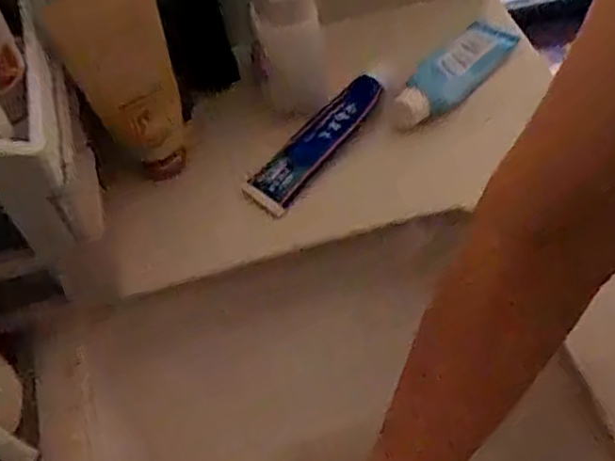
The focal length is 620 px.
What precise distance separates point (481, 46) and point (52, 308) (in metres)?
0.427

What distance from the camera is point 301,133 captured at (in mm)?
527

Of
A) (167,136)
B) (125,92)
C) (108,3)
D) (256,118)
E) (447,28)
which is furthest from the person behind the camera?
(447,28)

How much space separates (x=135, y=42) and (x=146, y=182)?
0.116 meters

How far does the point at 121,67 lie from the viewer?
0.435 meters

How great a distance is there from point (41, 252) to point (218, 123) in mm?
189

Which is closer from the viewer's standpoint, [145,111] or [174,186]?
[145,111]

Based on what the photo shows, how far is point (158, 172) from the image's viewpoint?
50.5 centimetres

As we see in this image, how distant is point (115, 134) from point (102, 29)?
83 millimetres

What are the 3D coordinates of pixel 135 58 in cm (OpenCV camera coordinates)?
(-12.1, -12.1, 43.7)

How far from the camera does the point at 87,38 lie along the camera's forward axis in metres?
0.405

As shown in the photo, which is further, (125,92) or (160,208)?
(160,208)

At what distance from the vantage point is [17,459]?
0.364 m

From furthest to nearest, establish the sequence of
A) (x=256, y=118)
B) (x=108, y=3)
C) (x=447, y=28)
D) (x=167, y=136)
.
(x=447, y=28) > (x=256, y=118) > (x=167, y=136) > (x=108, y=3)

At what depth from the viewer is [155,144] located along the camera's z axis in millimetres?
492

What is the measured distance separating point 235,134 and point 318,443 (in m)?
0.275

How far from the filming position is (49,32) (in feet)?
1.277

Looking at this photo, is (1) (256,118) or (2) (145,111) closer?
(2) (145,111)

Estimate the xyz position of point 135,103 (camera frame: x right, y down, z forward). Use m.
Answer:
(-0.128, -0.094, 0.461)

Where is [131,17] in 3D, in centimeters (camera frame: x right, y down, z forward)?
(-11.7, -14.2, 41.4)

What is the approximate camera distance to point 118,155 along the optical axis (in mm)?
474

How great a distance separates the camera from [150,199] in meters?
0.506

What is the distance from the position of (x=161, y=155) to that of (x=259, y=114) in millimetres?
106
